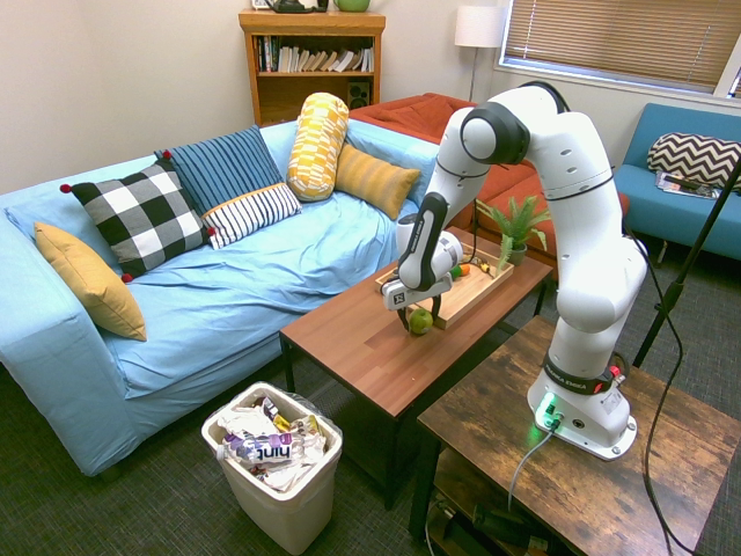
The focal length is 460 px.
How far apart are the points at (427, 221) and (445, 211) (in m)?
0.05
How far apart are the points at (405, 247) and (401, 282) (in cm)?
12.1
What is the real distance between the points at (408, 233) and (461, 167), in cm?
26.1
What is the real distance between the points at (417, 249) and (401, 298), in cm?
24.7
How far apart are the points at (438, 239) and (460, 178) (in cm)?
13.6
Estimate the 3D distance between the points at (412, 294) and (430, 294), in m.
0.05
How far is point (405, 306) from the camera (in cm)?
127.6
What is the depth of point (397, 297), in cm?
124.5
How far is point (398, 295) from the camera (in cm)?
124.4
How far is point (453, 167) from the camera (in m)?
0.92
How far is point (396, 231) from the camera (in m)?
1.16
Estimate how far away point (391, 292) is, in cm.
122.6
